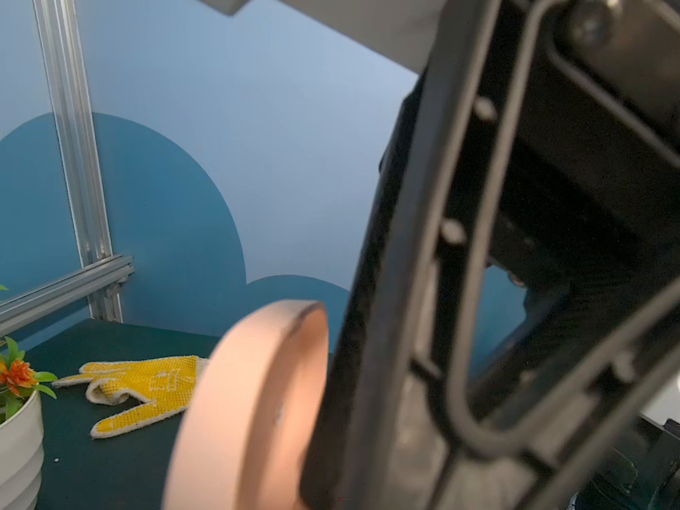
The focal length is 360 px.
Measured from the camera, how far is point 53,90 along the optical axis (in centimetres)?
59.9

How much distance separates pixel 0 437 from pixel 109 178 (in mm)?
444

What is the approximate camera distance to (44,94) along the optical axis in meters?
0.595

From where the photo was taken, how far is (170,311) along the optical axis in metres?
0.710

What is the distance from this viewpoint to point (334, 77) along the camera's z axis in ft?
1.821

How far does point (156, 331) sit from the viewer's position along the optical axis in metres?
0.660

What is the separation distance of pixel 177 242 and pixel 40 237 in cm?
17.6

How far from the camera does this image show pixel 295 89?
0.569 metres

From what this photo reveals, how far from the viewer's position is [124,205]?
66.6 centimetres

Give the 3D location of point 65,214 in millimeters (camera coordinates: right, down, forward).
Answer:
(-425, -57, 643)

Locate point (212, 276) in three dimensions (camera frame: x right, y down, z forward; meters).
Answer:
(-0.219, 0.039, 0.678)

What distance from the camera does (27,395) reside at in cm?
33.7

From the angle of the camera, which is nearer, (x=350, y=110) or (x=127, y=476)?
(x=127, y=476)

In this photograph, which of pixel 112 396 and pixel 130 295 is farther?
pixel 130 295

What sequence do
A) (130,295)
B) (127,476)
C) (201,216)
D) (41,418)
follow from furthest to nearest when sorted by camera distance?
(130,295)
(201,216)
(127,476)
(41,418)

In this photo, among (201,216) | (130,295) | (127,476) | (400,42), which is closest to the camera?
(400,42)

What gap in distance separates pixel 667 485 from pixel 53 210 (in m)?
0.827

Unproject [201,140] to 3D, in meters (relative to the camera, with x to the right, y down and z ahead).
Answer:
(-0.211, -0.164, 0.614)

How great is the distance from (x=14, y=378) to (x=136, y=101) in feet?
1.377

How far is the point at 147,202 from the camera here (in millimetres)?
659

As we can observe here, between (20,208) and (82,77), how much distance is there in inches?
7.76

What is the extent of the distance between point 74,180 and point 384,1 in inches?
27.37

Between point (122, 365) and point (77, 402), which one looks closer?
point (77, 402)
